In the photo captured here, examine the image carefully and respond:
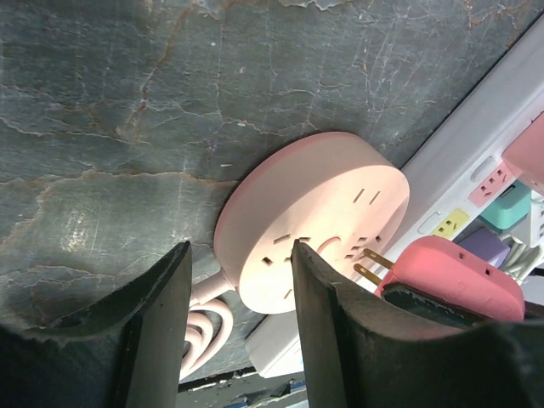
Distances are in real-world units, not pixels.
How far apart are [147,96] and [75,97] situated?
0.071 ft

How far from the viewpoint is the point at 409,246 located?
183 mm

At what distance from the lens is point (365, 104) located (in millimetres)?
176

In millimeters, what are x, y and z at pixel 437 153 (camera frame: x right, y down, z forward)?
(94, -29, 216)

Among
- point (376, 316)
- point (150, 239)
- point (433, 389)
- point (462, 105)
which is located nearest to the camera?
point (433, 389)

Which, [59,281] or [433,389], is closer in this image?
[433,389]

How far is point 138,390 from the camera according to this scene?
7.0 cm

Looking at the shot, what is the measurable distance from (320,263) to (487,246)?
1.081 ft

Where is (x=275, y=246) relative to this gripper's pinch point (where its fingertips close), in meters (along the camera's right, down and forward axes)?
(0.014, -0.001, 0.011)

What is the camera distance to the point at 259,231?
151 millimetres

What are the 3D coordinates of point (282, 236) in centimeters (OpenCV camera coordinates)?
(0.4, 1.4, 15.9)

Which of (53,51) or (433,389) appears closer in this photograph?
(433,389)

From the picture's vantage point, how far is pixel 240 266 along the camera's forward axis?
16.0cm

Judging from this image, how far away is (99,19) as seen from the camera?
9.7 cm

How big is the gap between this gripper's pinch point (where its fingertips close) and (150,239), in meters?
0.043

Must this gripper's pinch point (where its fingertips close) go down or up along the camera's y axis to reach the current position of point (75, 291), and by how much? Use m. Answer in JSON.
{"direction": "down", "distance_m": 0.020}

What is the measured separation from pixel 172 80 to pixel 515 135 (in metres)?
0.188

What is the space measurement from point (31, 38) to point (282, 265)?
12.9 cm

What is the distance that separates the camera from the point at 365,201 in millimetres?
174

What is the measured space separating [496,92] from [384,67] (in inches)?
3.10

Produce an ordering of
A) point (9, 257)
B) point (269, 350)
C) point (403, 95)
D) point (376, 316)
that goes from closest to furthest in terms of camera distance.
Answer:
point (376, 316), point (9, 257), point (403, 95), point (269, 350)

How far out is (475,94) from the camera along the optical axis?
0.210 metres

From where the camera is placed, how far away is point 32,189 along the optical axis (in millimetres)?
117

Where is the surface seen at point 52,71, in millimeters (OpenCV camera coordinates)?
(-62, -37, 99)

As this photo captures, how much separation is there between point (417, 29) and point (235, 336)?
219 millimetres

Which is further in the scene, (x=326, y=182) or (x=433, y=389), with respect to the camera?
(x=326, y=182)

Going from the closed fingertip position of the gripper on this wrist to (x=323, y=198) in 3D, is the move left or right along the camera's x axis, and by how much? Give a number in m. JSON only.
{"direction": "right", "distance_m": 0.033}
